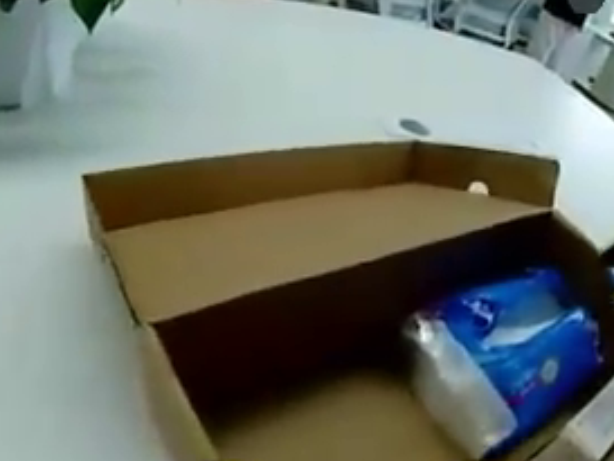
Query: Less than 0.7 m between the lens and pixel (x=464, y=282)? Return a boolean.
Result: True
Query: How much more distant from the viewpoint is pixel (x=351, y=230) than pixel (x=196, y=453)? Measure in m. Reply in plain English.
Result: Along the optical axis, pixel (x=351, y=230) is offset behind pixel (x=196, y=453) by 0.137 m.
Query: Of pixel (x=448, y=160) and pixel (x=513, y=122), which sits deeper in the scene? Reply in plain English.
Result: Checking pixel (x=448, y=160) against pixel (x=513, y=122), the farther from the camera turns out to be pixel (x=513, y=122).
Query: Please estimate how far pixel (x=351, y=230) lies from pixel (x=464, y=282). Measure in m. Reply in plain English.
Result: A string stretched from pixel (x=351, y=230) to pixel (x=464, y=282) would measure 0.087 m.
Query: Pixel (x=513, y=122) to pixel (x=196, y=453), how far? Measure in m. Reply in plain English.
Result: In the real scene, pixel (x=513, y=122) and pixel (x=196, y=453) are separated by 0.714 m, point to point.
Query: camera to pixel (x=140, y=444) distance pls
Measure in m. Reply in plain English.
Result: Pixel (x=140, y=444) lies at roughly 0.221 m from the camera.
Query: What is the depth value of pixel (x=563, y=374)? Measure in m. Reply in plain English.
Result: The photo places pixel (x=563, y=374) at a depth of 0.251 m.
